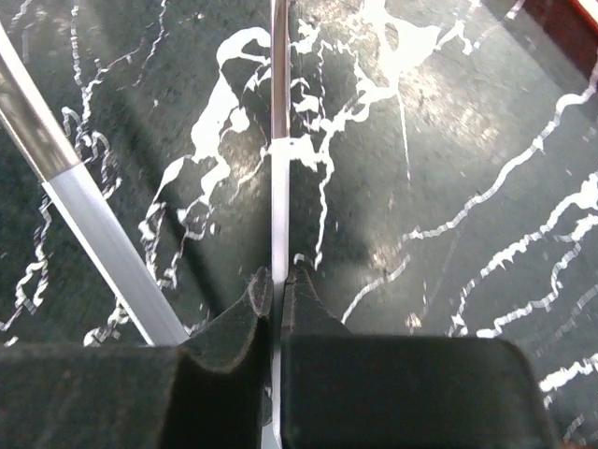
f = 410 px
[request] What is the distance between the camera and the surface at x=469, y=20?
[reply] Maybe 13.2 cm.
[request] what's the real distance the surface at x=469, y=20 to the surface at x=98, y=280
[reply] Approximately 17.3 cm.
[request] What's the distance from my viewpoint to the surface at x=113, y=94?
[reply] 14.7 cm or so.
[request] What is the depth value of the surface at x=213, y=238?
[reply] 16.4 cm, roughly.
[request] Using depth, how far is the surface at x=420, y=118 from the surface at x=513, y=260?
[reply] Roughly 6.9 cm.
[request] Tell me how far into the scene the surface at x=372, y=325 sits, measured from the camera.
[reply] 17.3 cm or so.
[request] Out of the surface at x=420, y=118 and the surface at x=98, y=280, which is closer in?
[reply] The surface at x=420, y=118 is the nearer one.
